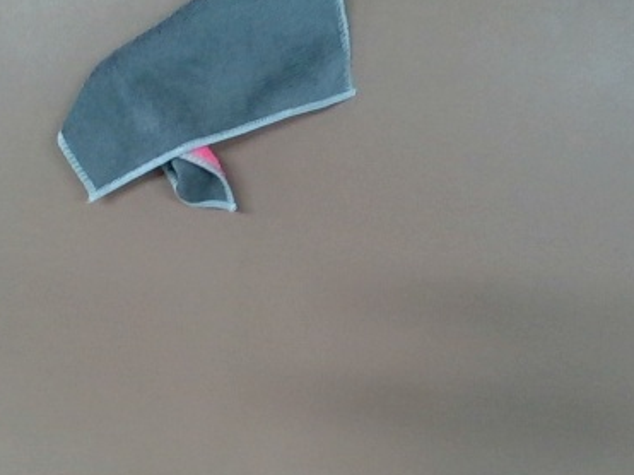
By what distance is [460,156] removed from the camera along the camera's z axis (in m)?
0.54

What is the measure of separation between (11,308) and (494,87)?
1.407 ft

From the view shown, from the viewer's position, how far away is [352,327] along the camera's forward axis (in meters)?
0.56

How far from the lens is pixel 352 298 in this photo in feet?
1.82

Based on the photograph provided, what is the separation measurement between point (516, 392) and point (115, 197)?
1.240 ft

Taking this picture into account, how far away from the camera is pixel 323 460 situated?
0.58 meters

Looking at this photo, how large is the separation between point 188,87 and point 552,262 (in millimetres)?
322

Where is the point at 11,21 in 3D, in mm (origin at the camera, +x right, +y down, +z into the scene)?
(-235, -167, 497)

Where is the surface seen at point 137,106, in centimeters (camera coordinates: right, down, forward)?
(-13.9, -10.1, 50.6)

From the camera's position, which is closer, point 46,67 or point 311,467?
point 46,67

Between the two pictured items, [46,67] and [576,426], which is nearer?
[46,67]

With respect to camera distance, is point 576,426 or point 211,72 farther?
point 576,426

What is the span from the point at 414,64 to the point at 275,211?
0.499 ft

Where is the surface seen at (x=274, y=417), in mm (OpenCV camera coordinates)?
(-38, 159, 571)

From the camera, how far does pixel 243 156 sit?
20.87 inches

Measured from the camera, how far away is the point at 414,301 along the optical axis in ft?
1.84

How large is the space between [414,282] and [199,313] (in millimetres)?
180

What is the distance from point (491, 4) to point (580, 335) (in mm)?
276

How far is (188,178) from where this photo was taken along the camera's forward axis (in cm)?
52.1

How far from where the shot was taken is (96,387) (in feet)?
1.82

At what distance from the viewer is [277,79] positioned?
1.688 feet
